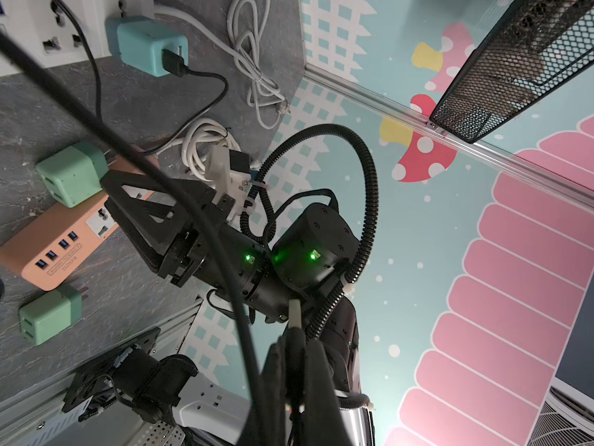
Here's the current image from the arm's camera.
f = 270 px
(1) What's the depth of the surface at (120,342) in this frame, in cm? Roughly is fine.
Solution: approx. 49 cm
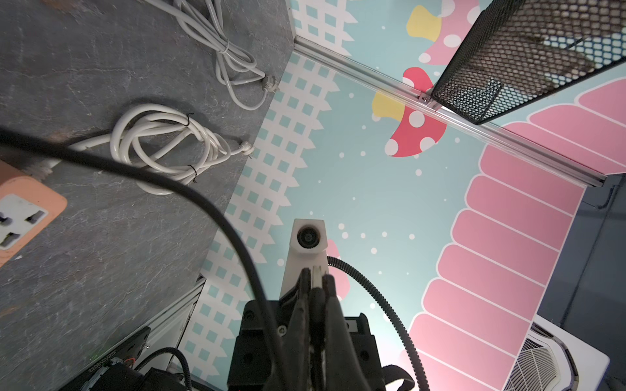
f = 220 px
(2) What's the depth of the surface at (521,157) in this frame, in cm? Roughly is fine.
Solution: approx. 64 cm
